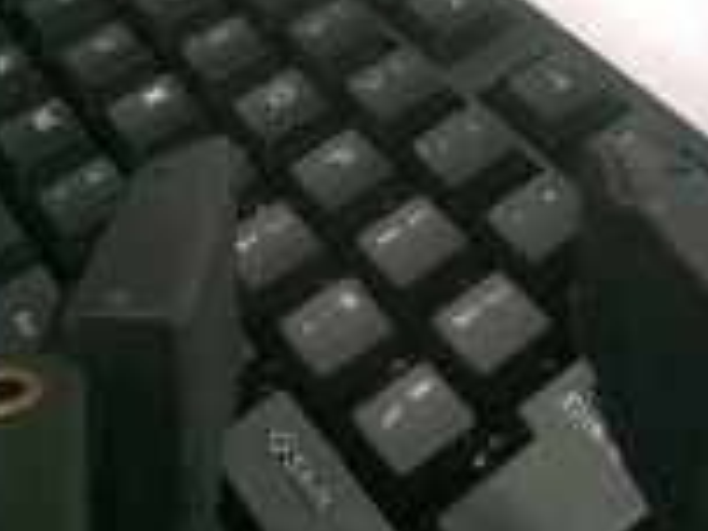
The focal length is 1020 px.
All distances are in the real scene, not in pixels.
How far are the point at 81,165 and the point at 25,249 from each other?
0.064ft

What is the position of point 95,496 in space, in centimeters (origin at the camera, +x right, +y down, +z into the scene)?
(-1.7, 1.5, 6.7)

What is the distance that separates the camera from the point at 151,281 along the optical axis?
7.8cm

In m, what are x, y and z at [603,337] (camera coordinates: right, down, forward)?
(0.023, 0.007, 0.097)

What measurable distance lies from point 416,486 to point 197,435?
0.070m

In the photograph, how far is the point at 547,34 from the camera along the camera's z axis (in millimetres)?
191

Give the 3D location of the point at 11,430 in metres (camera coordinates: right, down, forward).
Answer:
(-0.022, 0.011, 0.067)

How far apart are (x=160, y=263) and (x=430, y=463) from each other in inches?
2.96

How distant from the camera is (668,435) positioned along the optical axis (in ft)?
0.274

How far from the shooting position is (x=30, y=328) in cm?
16.2

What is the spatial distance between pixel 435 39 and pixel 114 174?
65 millimetres

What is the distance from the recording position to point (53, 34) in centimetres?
19.6

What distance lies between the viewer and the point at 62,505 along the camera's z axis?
0.061 meters

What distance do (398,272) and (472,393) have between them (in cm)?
2.2

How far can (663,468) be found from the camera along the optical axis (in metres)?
0.085

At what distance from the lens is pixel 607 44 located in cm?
21.8

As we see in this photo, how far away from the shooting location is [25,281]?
0.544 feet

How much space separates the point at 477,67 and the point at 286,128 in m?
0.039
